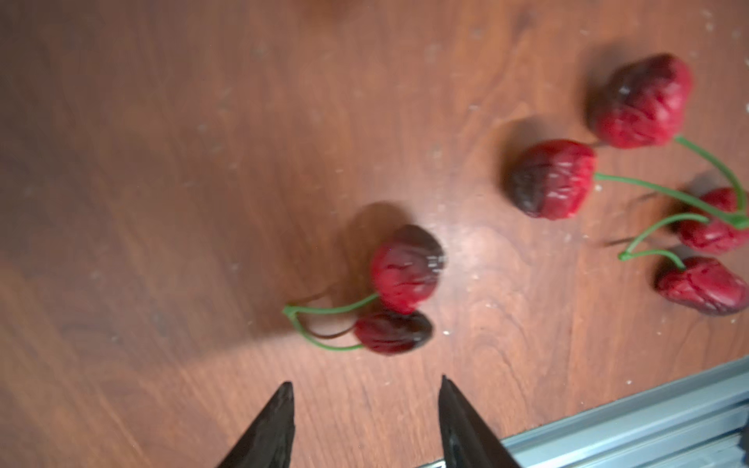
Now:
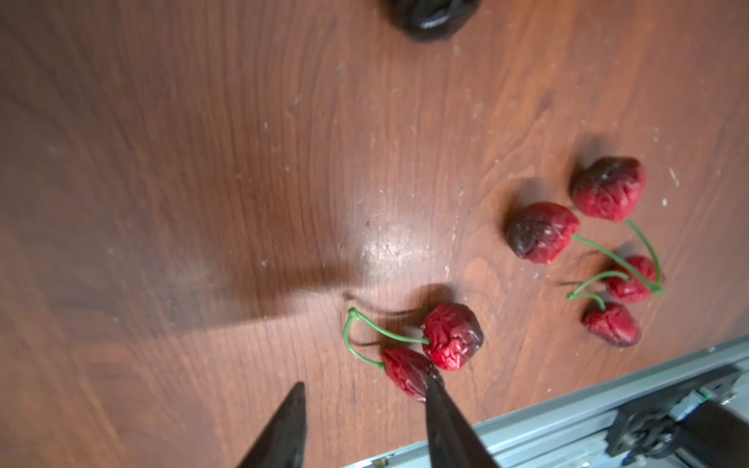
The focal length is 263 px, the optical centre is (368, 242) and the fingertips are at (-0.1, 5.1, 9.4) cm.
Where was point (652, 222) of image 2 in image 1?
[736, 141]
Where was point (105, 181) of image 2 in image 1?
[76, 211]
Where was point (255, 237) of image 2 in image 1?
[219, 242]
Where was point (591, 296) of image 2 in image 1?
[658, 252]
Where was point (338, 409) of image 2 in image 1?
[353, 416]
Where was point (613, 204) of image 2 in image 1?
[647, 121]
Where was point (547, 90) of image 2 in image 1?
[520, 6]
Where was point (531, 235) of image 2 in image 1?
[534, 184]
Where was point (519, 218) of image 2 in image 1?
[517, 169]
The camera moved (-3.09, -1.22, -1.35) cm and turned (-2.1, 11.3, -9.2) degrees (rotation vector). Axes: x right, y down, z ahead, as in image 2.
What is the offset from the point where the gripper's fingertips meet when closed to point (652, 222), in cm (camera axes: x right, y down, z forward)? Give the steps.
Same point in image 1: (736, 141)
Lens distortion: small
With the camera's turn undone = (736, 141) rotated by (2.1, -11.3, 9.2) degrees = (626, 197)
Shift in x = 626 - 652 = -26 px
Pixels from centre = 626 - 368 = 258 px
Depth = (focal length * move right - pixels from centre * move ahead) / shift = (263 * (-3.09) - 258 * (-1.35)) / (-26) = (-812.67 - (-348.3)) / (-26) = -464.37 / (-26) = 17.9 cm
Right of the camera = (x - centre x) * depth / focal length = (652 - 368) * 17.9 / 263 = 19.3 cm
Down from the camera = (y - centre y) * depth / focal length = (222 - 242) * 17.9 / 263 = -1.4 cm
Offset = (right, down, depth) - fingertips = (19.3, -1.4, 17.9) - (-0.1, 5.1, 9.4) = (19.4, -6.5, 8.5) cm
If I closed now, would that point be between the fingertips? no
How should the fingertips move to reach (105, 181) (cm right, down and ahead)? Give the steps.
Same point in image 1: (76, 211)
Lens distortion: small
With the camera's turn undone = (76, 211) rotated by (2.1, -11.3, 9.2) degrees = (-65, 124)
Shift in x = -65 - 105 = -170 px
Pixels from centre = -65 - 368 = -433 px
Depth = (focal length * move right - pixels from centre * move ahead) / shift = (263 * (-3.09) - (-433) * (-1.35)) / (-170) = (-812.67 - 584.55) / (-170) = -1397.22 / (-170) = 8.2 cm
Right of the camera = (x - centre x) * depth / focal length = (105 - 368) * 8.2 / 263 = -8.2 cm
Down from the camera = (y - centre y) * depth / focal length = (181 - 242) * 8.2 / 263 = -1.9 cm
Offset = (right, down, depth) - fingertips = (-8.2, -1.9, 8.2) - (-0.1, 5.1, 9.4) = (-8.1, -7.0, -1.2) cm
If I closed now, would that point be between the fingertips? no
